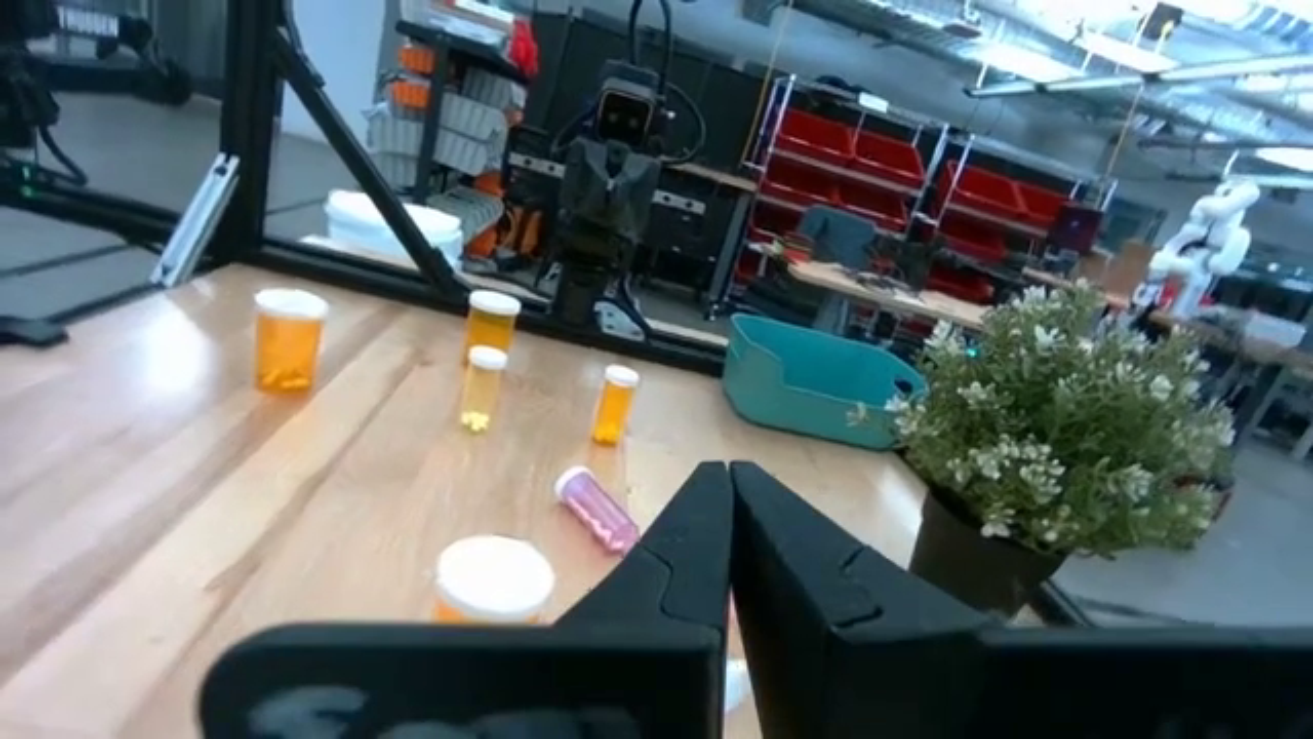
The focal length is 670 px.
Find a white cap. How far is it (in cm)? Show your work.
Pixel: (495, 584)
Opposite edges: (435, 579), (554, 579)
Apparent size = 554 - 435 = 119 px
Physical size ~ 4.5 cm
Distance = focal length * physical size / apparent size = 670 * 4.5 / 119 = 25.3 cm
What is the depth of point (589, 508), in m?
0.423
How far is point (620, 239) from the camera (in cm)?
71.6
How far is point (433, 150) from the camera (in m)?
2.682
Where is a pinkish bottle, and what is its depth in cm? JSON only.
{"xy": [577, 489], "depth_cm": 42.8}
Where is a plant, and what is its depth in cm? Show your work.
Pixel: (1059, 430)
Opposite edges: (1027, 544), (1098, 291)
Apparent size = sqrt((1098 - 1027)**2 + (544 - 291)**2) = 263 px
Physical size ~ 14.8 cm
Distance = focal length * physical size / apparent size = 670 * 14.8 / 263 = 37.7 cm
